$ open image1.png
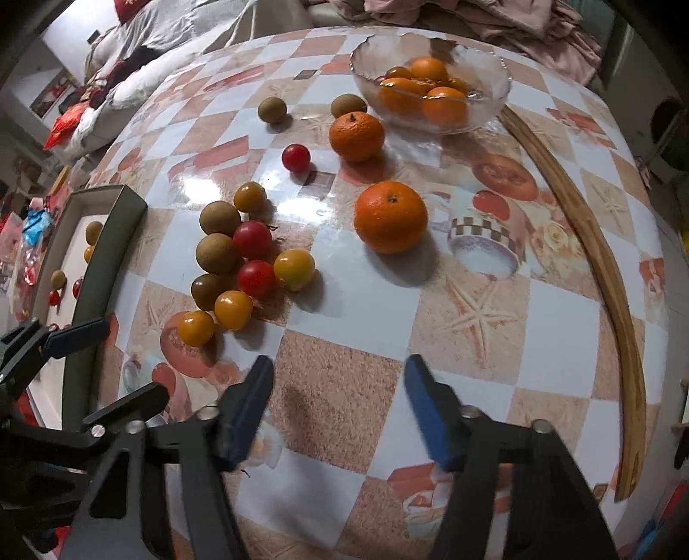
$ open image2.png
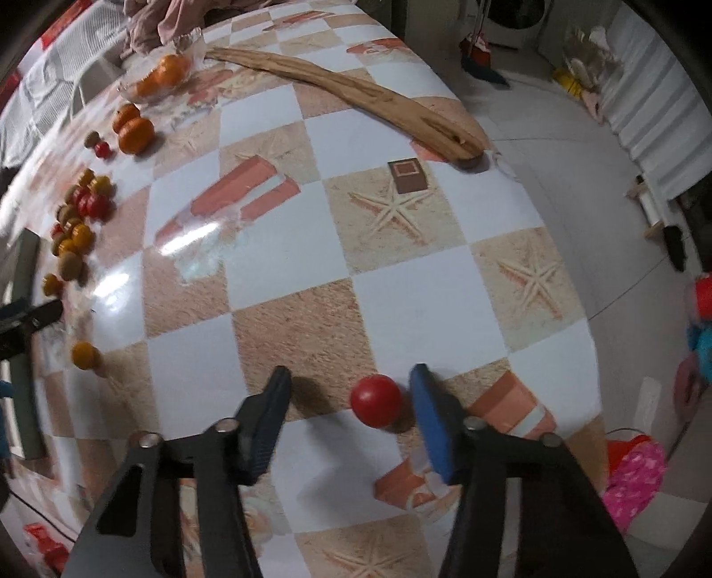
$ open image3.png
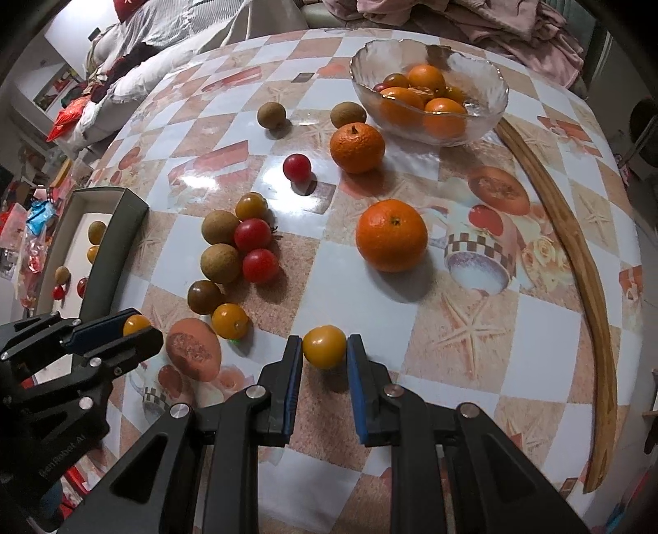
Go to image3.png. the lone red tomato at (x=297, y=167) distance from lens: 6 inches
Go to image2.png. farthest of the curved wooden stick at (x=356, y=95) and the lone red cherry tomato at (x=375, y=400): the curved wooden stick
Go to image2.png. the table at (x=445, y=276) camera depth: 5 inches
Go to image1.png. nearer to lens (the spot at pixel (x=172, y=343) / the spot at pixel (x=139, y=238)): the spot at pixel (x=172, y=343)
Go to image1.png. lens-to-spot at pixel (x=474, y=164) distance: 6 inches
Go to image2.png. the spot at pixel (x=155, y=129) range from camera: 7 inches
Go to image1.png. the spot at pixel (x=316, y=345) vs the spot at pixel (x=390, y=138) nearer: the spot at pixel (x=316, y=345)
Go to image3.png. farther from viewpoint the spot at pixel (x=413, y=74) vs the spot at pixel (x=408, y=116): the spot at pixel (x=413, y=74)
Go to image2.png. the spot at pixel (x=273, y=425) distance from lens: 3 inches
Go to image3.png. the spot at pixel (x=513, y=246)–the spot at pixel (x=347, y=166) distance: 5 inches
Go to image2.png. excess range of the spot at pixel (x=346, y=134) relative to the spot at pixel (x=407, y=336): 1 inch
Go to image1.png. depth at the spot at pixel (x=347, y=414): 5 inches
